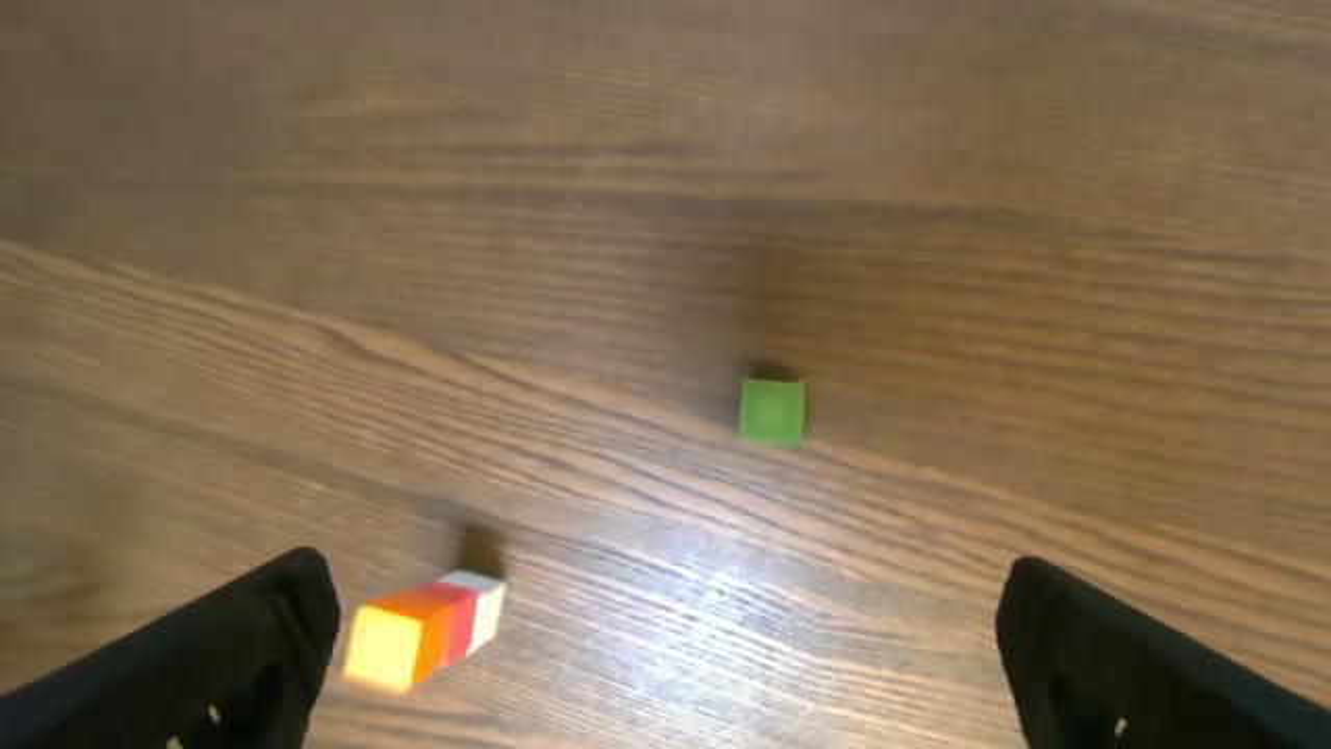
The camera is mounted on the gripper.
How wide is the green cube from the gripper's point of view? -> Roughly 3 cm
Find the distance between the wooden table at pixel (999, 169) and the camera. -> Roughly 31 cm
Measure the wooden table to the green cube at pixel (774, 408), straight line. -> Roughly 15 cm
